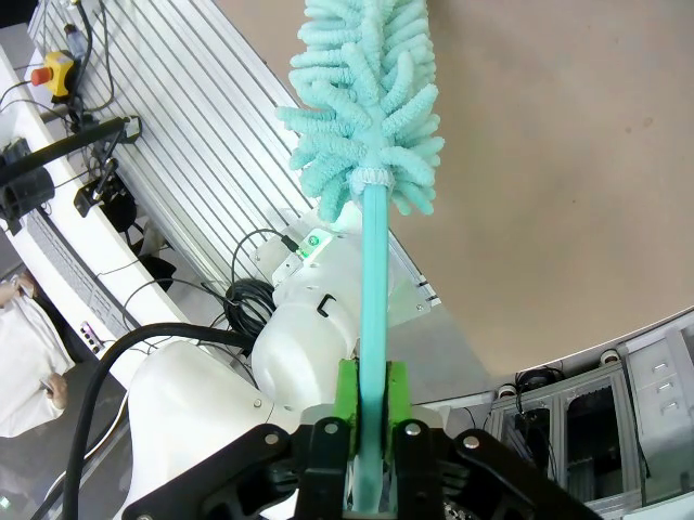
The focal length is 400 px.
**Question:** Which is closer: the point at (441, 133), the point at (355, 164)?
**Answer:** The point at (355, 164) is closest.

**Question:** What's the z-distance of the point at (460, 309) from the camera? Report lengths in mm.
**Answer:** Somewhere near 443 mm.

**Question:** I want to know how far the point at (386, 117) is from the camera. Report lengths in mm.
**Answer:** Estimated at 128 mm.

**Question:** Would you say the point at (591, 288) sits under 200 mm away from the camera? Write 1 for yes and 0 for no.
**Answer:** 0

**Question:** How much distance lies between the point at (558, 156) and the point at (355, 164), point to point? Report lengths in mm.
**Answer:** My estimate is 266 mm.

